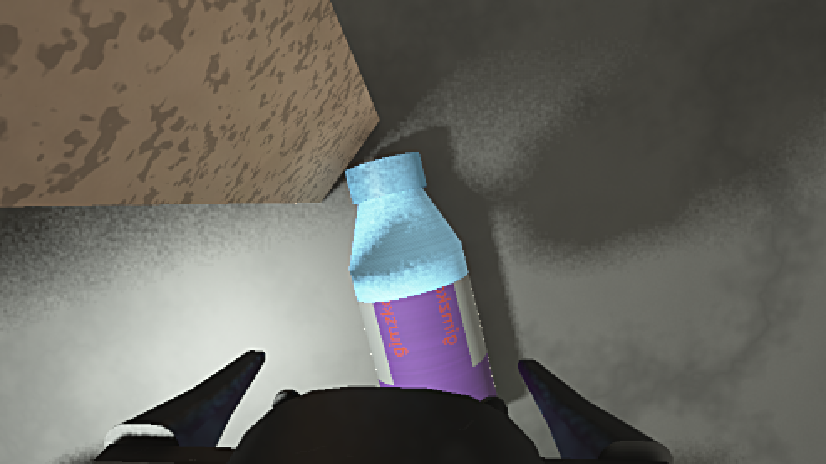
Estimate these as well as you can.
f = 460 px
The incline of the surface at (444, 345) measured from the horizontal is 18 degrees.
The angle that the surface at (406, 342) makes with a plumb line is 74 degrees.
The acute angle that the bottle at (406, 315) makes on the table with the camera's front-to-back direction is 15 degrees.
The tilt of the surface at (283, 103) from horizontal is 90 degrees.
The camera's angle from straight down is 4 degrees.
